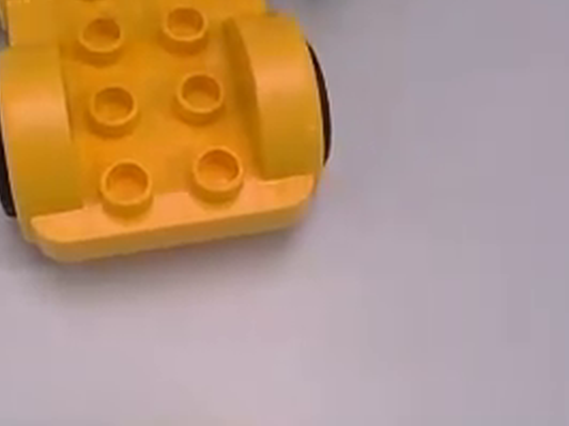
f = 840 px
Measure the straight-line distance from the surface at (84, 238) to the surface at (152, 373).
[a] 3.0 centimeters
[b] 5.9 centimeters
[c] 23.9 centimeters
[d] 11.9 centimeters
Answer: a
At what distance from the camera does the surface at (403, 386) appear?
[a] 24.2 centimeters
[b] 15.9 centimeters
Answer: b
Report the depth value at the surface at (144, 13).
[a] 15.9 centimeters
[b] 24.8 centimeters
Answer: a
